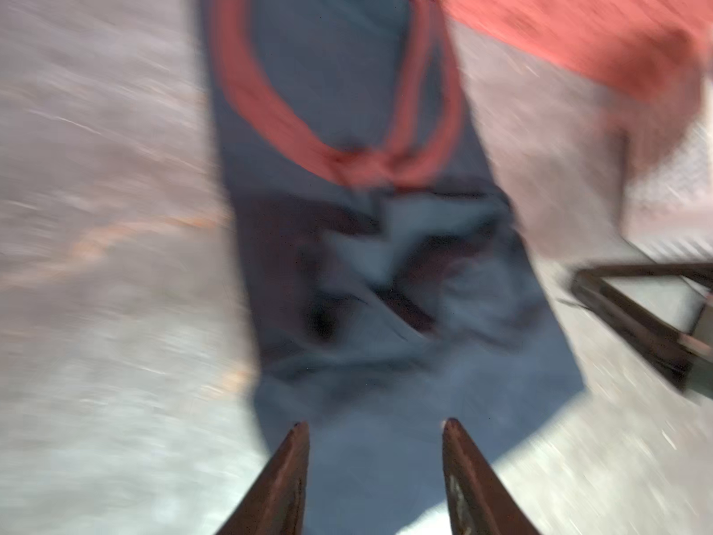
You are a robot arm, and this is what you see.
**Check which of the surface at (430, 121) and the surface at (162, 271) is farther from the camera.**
the surface at (430, 121)

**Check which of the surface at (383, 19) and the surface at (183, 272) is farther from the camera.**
the surface at (383, 19)

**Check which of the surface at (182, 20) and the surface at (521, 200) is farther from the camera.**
the surface at (521, 200)

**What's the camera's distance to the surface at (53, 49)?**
about 206 millimeters

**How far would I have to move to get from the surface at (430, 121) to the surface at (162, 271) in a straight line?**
about 258 millimeters

